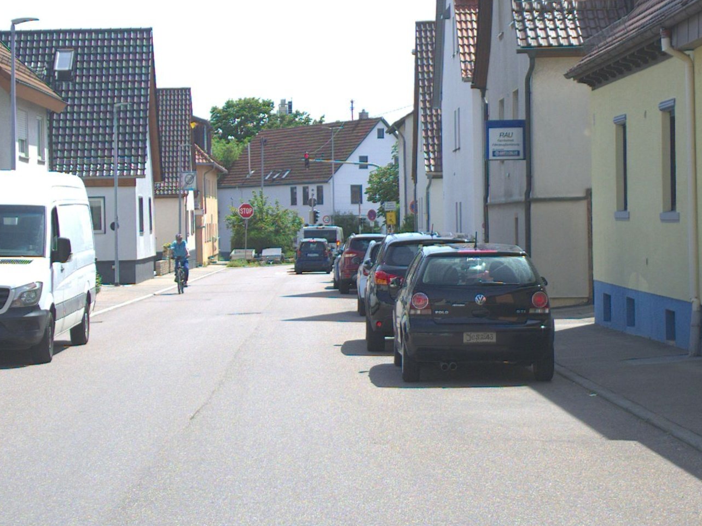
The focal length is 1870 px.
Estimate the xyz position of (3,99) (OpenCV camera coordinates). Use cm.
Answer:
(-901, -421, 4833)

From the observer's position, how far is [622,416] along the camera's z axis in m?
15.9

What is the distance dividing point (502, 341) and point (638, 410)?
10.7ft

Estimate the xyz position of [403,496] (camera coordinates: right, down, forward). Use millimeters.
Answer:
(312, 1376, 11131)

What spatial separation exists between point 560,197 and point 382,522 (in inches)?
1057

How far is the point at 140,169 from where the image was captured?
223 feet

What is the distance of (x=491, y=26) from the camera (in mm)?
51696

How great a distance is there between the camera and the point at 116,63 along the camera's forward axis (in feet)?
233

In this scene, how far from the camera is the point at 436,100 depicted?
73.0 metres

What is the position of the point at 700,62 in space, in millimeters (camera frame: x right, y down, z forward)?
(4055, -2317, 21952)

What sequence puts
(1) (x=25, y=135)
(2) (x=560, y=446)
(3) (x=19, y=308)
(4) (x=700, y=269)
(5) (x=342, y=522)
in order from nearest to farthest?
(5) (x=342, y=522) < (2) (x=560, y=446) < (4) (x=700, y=269) < (3) (x=19, y=308) < (1) (x=25, y=135)

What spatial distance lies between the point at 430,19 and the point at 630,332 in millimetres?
45962

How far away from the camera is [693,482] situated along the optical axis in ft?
38.4

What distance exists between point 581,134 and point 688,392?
19.5m

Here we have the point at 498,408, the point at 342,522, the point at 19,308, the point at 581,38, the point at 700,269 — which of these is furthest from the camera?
the point at 581,38

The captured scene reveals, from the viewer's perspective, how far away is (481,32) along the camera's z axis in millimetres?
51430

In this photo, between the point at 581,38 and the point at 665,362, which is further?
the point at 581,38

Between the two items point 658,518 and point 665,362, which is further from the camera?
point 665,362

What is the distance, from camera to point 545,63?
1460 inches

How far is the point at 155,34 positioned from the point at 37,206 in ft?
155

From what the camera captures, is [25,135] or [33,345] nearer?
[33,345]

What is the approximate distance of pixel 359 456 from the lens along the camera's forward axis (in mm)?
13126

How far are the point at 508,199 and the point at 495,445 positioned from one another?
31369 millimetres
